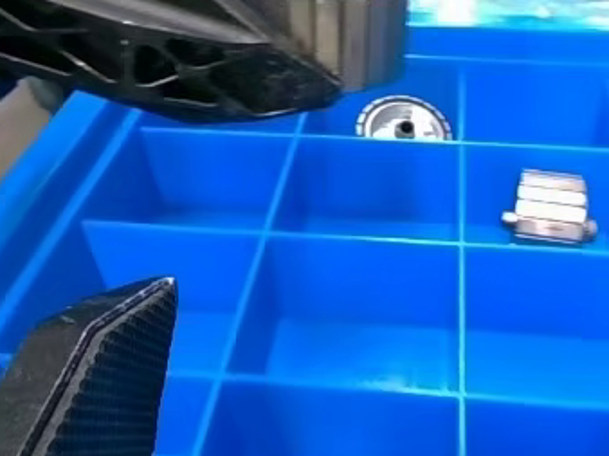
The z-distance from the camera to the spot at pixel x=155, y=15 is 12.0 cm.
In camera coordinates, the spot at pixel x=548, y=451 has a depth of 15.7 cm.
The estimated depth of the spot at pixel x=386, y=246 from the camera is 19.0 cm.
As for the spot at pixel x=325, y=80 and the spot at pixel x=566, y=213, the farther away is the spot at pixel x=566, y=213.
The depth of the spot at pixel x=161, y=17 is 12.0 cm.
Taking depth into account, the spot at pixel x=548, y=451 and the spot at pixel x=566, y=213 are 7.4 cm apart.
